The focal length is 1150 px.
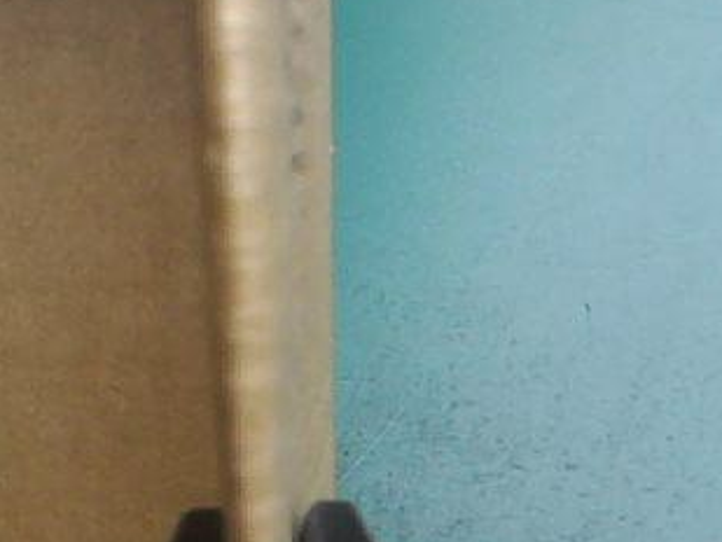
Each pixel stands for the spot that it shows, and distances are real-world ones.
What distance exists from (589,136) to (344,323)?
0.468 ft

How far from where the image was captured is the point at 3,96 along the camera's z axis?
0.539 feet

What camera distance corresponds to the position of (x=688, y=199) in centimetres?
51.5

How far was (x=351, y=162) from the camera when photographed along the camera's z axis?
0.53 m

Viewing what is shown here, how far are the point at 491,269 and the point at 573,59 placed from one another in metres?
0.12

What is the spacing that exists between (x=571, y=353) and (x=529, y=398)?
2.7 centimetres

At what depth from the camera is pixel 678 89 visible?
0.54m

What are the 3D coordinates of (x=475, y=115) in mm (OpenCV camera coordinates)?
(52, -72, 542)

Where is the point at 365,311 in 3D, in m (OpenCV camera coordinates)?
(0.002, 0.018, 0.496)

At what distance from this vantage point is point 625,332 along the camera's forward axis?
48.6 cm

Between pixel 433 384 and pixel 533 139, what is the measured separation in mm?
129

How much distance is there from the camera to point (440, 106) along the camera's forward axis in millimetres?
545

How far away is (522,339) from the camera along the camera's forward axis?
48.6 centimetres

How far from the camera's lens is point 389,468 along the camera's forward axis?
0.46m

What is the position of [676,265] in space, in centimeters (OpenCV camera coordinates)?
(13.1, -0.2, 50.0)

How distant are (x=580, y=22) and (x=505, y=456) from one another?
0.22 m

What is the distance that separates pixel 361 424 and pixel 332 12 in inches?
8.56

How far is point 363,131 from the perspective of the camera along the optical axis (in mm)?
541
